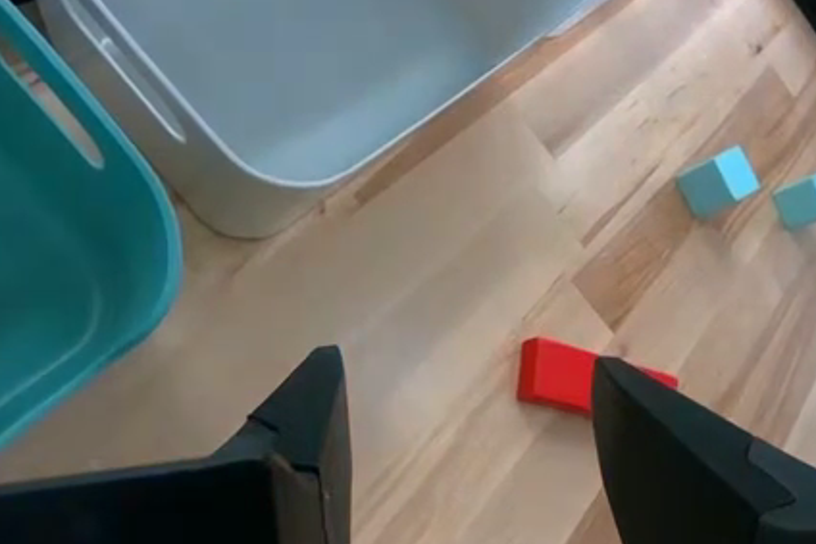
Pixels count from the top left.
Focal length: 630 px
<question>If the photo is trimmed a little at a time from the top, which of the teal cube at [718, 181] or the red block at [557, 364] gets cut off first?
A. the red block
B. the teal cube</question>
<answer>B. the teal cube</answer>
<question>Pulling the teal cube at [718, 181] to centre it in the picture: is the leading edge its right or left side?
A. right
B. left</question>
<answer>B. left</answer>
